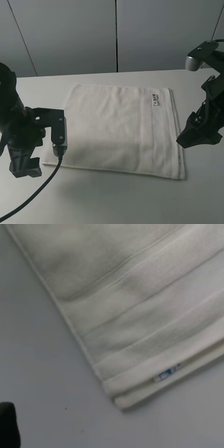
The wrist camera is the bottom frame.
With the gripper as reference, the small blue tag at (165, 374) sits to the right.
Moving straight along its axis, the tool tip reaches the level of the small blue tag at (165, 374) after 127 millimeters.
